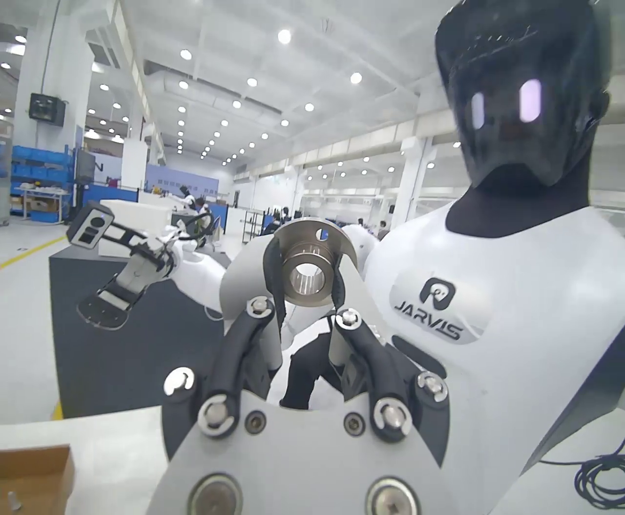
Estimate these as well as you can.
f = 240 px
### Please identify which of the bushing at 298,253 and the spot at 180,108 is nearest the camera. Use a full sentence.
In the comparison between the bushing at 298,253 and the spot at 180,108, the closer to the camera is the bushing at 298,253.

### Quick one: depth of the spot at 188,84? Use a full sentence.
The spot at 188,84 lies at roughly 575.7 centimetres from the camera.

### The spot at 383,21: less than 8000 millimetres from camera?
yes

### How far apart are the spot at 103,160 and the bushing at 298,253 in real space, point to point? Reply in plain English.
Straight-line distance, the spot at 103,160 to the bushing at 298,253: 833.6 centimetres.

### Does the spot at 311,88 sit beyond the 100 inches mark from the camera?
yes

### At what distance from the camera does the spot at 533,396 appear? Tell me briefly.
The spot at 533,396 is at a depth of 17.4 centimetres.

